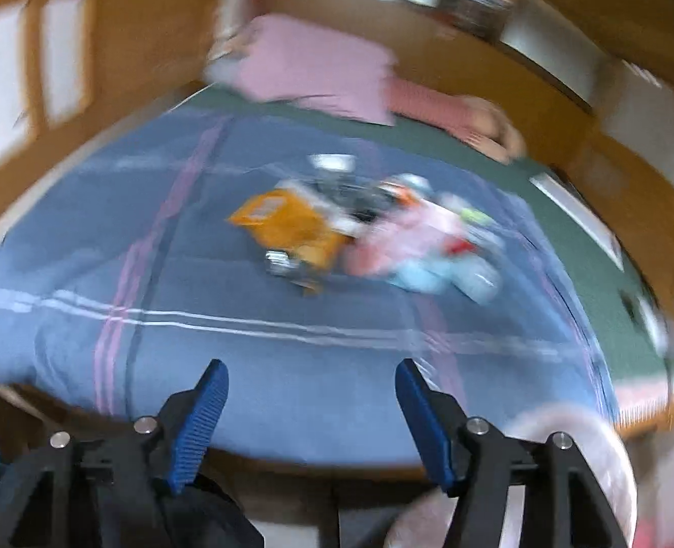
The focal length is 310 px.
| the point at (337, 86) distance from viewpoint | 81.4 cm. |
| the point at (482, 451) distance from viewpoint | 6.3 cm. |
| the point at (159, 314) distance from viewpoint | 26.4 cm. |
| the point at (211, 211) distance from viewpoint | 38.7 cm. |
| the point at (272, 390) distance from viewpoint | 25.2 cm. |
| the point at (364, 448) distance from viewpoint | 23.8 cm. |
